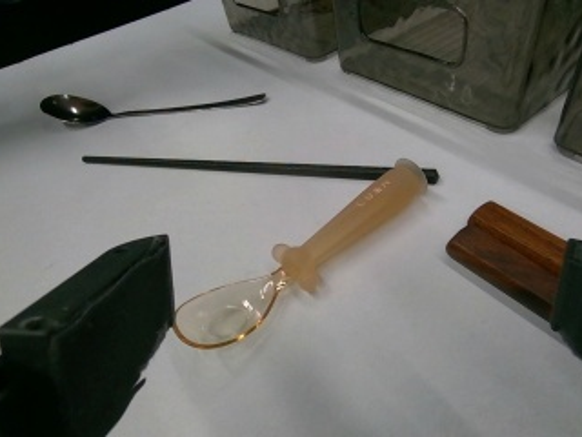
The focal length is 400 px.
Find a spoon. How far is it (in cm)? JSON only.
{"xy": [219, 317], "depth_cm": 16.8}
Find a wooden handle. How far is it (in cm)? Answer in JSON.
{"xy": [502, 246], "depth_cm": 15.6}
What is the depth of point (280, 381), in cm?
14.4
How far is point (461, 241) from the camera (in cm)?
16.1
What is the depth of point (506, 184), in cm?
19.2
